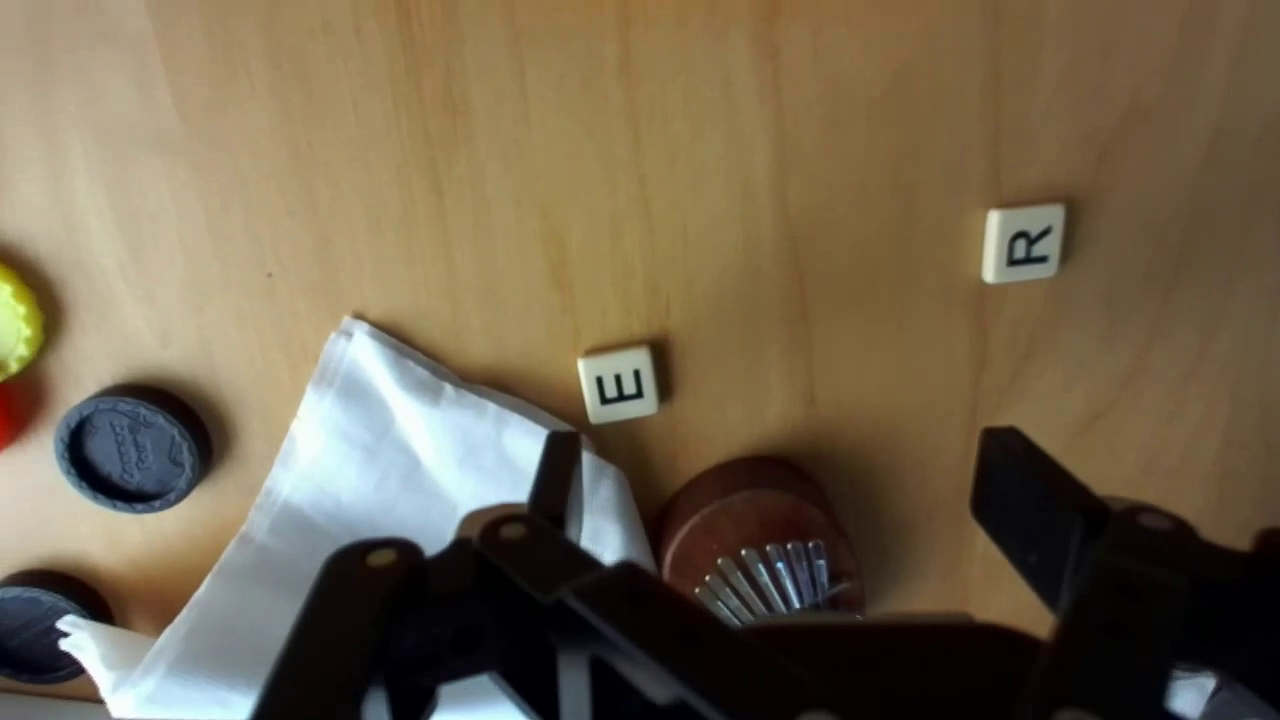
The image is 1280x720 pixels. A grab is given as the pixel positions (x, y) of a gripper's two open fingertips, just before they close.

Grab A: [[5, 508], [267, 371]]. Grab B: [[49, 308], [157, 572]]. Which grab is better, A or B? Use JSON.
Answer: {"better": "A", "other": "blocked"}

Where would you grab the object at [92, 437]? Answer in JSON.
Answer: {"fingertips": [[11, 442], [265, 451]]}

